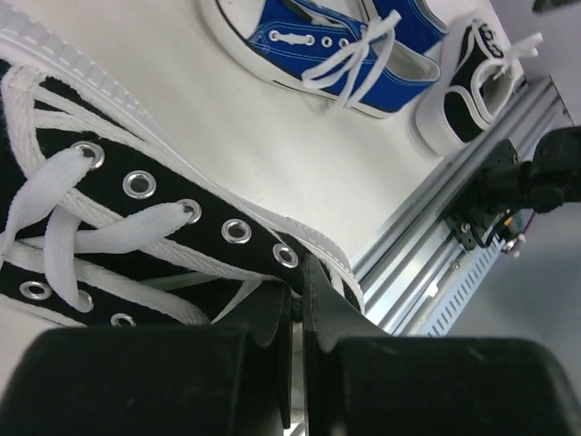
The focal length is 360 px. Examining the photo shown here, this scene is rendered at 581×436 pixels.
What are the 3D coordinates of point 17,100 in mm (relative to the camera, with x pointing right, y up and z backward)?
(-75, 32, -98)

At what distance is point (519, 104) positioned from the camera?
59.8cm

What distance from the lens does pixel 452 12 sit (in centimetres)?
53.3

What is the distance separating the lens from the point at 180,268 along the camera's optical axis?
117 millimetres

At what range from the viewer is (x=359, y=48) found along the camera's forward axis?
1.114 feet

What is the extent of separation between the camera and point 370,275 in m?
0.41

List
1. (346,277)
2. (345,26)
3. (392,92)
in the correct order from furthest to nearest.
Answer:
(392,92) > (345,26) > (346,277)

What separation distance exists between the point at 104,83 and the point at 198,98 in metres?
0.23

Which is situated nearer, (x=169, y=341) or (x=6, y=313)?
(x=169, y=341)

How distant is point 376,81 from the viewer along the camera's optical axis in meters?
0.37

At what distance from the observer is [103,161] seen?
10.4 centimetres

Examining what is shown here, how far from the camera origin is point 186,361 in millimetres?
32

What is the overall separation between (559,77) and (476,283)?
0.44 meters

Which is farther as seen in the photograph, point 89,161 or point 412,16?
point 412,16

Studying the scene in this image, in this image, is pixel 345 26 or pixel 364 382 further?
pixel 345 26

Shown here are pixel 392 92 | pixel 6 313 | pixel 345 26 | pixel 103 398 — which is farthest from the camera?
pixel 392 92

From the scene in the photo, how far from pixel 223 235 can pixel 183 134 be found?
0.24m

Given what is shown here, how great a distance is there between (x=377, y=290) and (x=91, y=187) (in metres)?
0.36

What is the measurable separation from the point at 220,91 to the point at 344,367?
349 mm

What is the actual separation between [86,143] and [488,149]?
566 mm

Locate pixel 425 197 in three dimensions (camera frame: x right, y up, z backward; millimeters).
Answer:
(178, 27, -467)

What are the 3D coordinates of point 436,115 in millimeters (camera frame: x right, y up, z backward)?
(180, 126, -436)

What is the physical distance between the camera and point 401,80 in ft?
1.22
